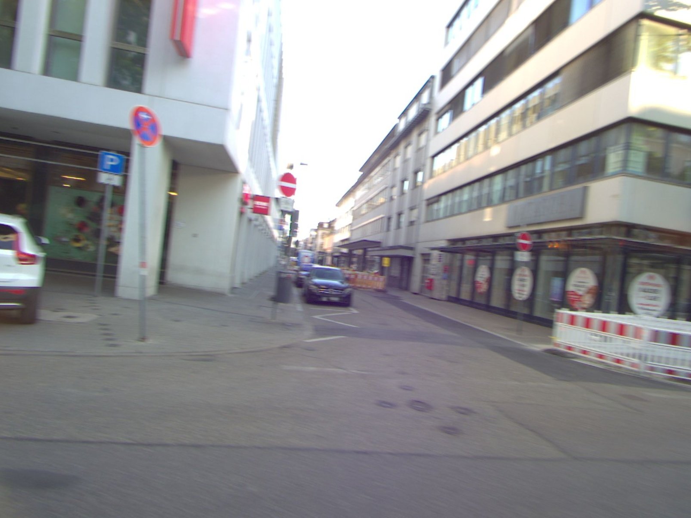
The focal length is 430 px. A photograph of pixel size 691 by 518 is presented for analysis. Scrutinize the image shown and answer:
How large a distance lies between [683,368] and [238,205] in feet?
43.6

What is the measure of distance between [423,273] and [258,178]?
1491 centimetres

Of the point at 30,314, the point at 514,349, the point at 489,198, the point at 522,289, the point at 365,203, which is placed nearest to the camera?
the point at 30,314

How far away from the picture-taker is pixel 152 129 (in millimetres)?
6873

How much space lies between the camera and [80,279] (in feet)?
42.5

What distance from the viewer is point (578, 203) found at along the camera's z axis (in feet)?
46.0

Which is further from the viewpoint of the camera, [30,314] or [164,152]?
[164,152]

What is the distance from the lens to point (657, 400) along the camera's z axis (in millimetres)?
6509

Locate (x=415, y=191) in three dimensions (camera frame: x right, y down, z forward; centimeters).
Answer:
(572, -527, 3433)

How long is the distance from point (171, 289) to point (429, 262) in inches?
783

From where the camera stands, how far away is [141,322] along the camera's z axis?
816 centimetres

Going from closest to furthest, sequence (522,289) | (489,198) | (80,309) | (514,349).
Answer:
(80,309) → (514,349) → (522,289) → (489,198)

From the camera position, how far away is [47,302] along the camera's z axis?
8951 mm

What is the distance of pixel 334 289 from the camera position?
53.1 ft

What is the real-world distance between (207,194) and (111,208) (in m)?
2.89

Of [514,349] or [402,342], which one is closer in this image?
[402,342]

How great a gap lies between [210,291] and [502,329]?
10161 millimetres

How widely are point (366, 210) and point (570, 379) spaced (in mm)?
49467

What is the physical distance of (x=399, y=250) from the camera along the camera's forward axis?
1261 inches

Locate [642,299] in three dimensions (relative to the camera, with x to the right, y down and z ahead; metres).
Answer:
(9.37, 1.22, 12.92)

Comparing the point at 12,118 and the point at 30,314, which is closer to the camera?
the point at 30,314

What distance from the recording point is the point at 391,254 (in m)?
34.2

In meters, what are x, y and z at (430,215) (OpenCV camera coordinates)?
(6.07, -2.95, 30.03)
